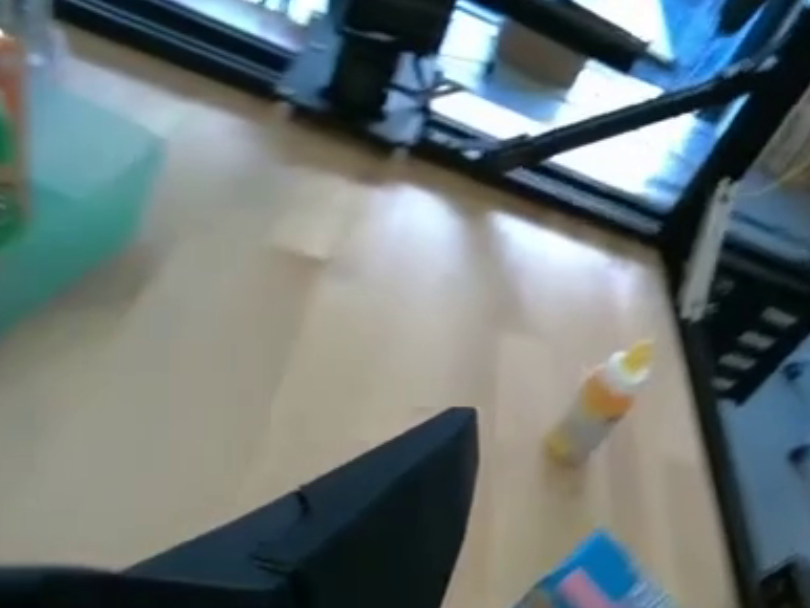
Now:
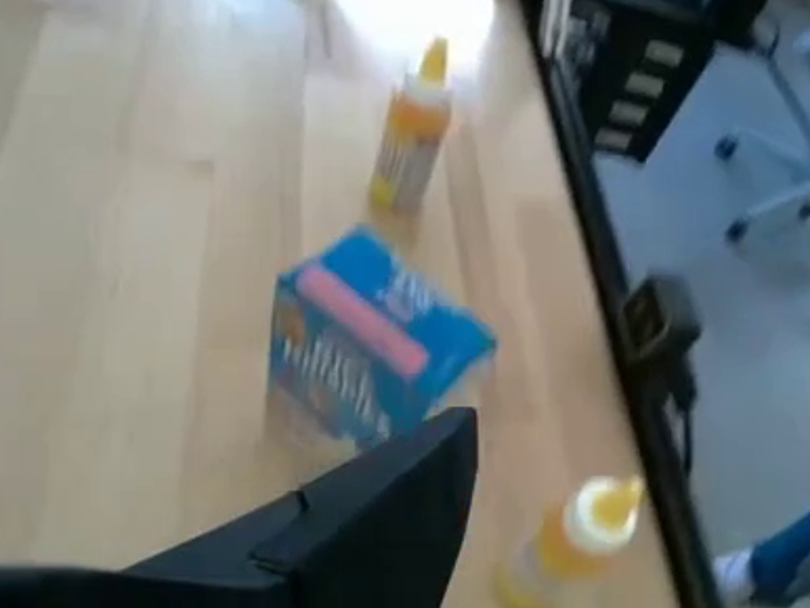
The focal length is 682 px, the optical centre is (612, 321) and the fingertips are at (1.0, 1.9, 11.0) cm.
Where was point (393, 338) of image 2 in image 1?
out of view
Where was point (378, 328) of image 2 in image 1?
out of view
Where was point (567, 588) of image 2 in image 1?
out of view
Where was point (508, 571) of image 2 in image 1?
out of view
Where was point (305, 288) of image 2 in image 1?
[564, 587]
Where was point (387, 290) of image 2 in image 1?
[629, 597]
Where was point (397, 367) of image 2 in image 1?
out of view
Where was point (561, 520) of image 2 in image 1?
out of view
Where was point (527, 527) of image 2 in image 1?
out of view
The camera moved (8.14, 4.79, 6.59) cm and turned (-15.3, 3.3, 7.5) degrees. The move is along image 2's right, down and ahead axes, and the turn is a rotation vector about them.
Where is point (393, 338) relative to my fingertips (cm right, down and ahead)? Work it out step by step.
In image 1: out of view, so can't triangulate
Estimated depth ≈ 23.8 cm
Right of the camera = (x - centre x) * depth / focal length = (393 - 612) * 23.8 / 682 = -7.6 cm
Down from the camera = (y - centre y) * depth / focal length = (338 - 321) * 23.8 / 682 = 0.6 cm
Offset = (right, down, depth) - fingertips = (-7.6, 0.6, 23.8) - (1.0, 1.9, 11.0) = (-8.6, -1.3, 12.8) cm
Is that point where the fingertips would close? no
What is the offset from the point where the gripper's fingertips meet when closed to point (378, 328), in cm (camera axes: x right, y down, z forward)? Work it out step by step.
In image 1: out of view, so can't triangulate
Estimated depth ≈ 23.8 cm
Right of the camera = (x - centre x) * depth / focal length = (378 - 612) * 23.8 / 682 = -8.2 cm
Down from the camera = (y - centre y) * depth / focal length = (328 - 321) * 23.8 / 682 = 0.2 cm
Offset = (right, down, depth) - fingertips = (-8.2, 0.2, 23.8) - (1.0, 1.9, 11.0) = (-9.2, -1.7, 12.8) cm
Is that point where the fingertips would close? no
